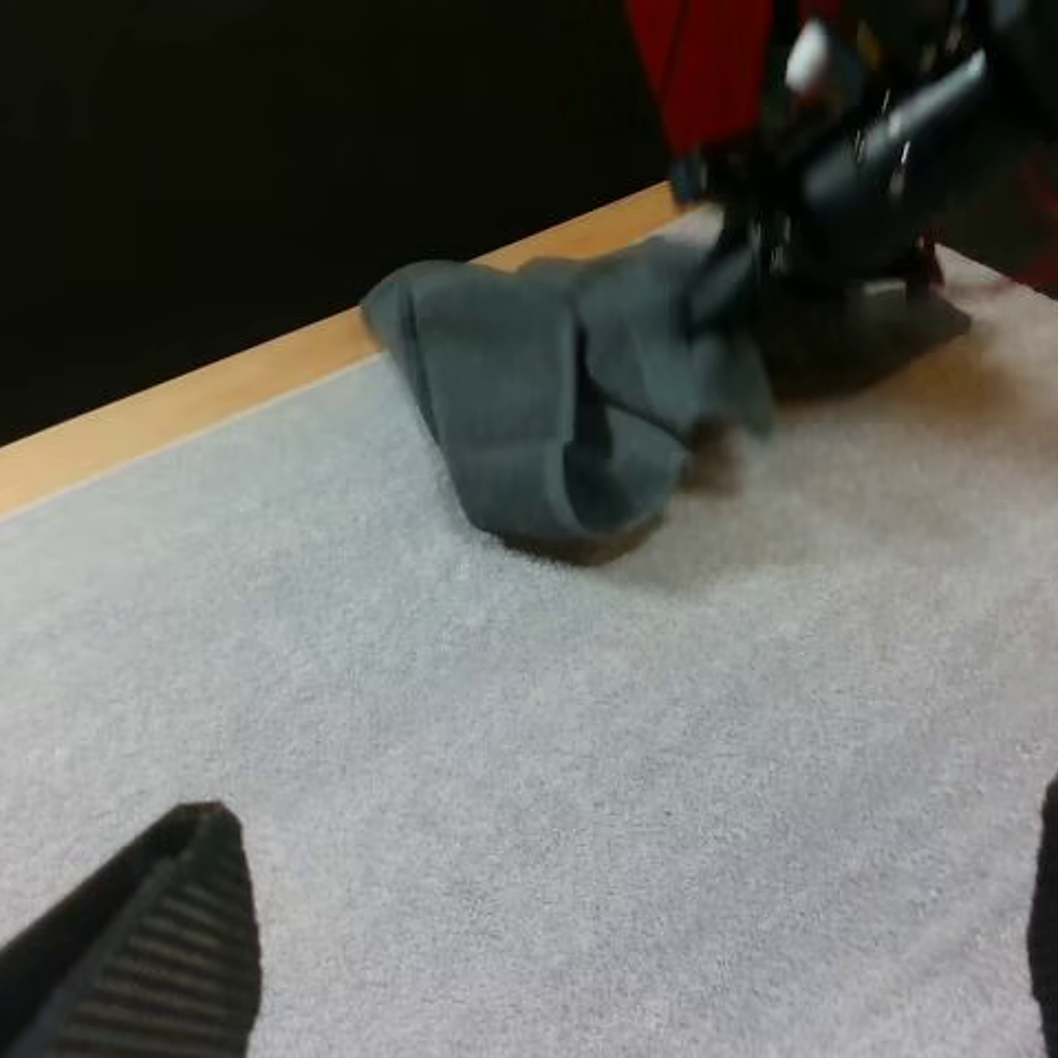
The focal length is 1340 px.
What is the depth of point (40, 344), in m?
0.73
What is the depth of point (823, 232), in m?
0.58
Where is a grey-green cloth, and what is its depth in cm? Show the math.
Pixel: (565, 380)
Endpoints: (422, 411), (766, 375)
Size in pixels = √((766 - 422)² + (411 - 375)²) = 346 px
Real size ≈ 17.4 cm
Distance = focal length × real size / size in pixels = 1340 × 17.4 / 346 = 67.4 cm
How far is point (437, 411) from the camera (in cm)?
65.8
